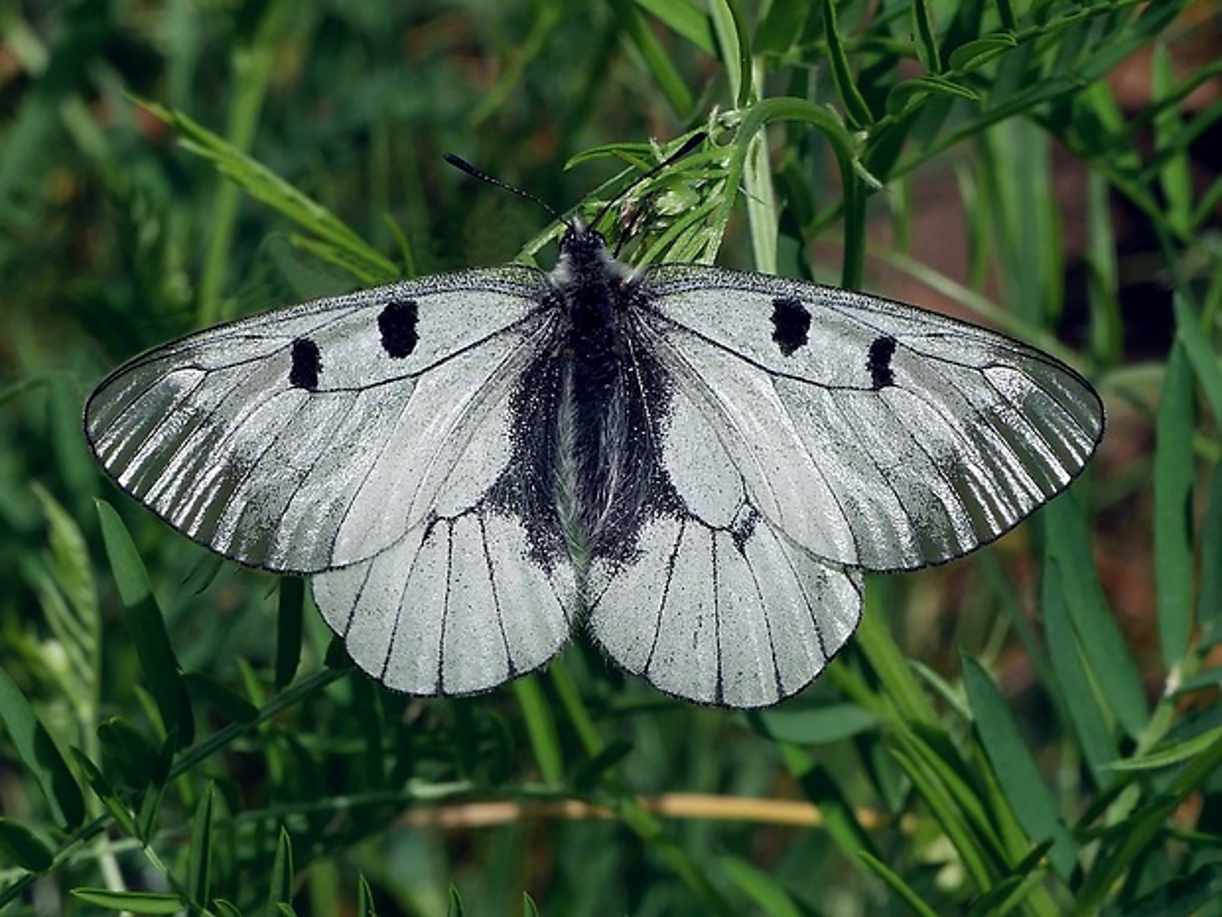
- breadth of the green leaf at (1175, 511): 2 mm
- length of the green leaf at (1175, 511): 21 mm
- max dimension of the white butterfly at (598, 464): 59 mm
